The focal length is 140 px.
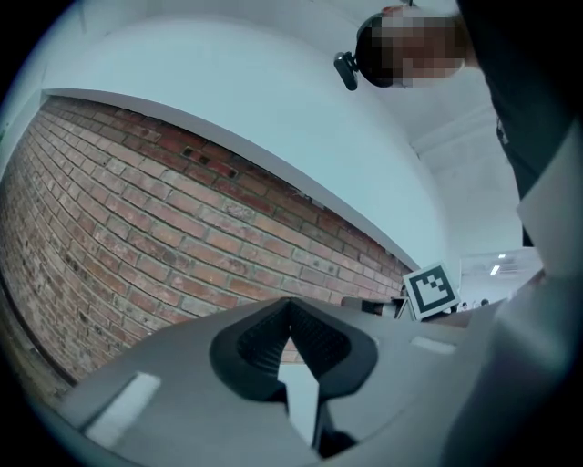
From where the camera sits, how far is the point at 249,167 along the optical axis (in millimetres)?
479

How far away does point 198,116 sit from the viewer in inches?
11.31

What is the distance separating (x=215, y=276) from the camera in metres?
0.391

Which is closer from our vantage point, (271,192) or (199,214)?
(199,214)

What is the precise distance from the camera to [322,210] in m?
0.591

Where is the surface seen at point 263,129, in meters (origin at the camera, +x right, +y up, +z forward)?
(-0.082, 0.322, 0.367)

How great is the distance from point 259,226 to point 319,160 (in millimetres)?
308

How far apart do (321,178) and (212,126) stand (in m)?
0.377

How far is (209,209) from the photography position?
409mm

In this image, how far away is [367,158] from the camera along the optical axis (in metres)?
0.579

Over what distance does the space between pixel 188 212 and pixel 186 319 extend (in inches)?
13.38

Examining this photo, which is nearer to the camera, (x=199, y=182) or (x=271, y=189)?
(x=199, y=182)

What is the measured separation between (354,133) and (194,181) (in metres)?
0.743

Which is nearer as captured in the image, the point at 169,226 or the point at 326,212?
the point at 169,226

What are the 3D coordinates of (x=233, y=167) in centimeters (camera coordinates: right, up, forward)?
(-20.5, 23.7, 45.5)

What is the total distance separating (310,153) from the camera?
42.7cm

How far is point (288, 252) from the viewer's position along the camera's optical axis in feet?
1.653

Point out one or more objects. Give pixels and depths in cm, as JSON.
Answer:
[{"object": "brick wall", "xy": [165, 229], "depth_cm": 34.2}]
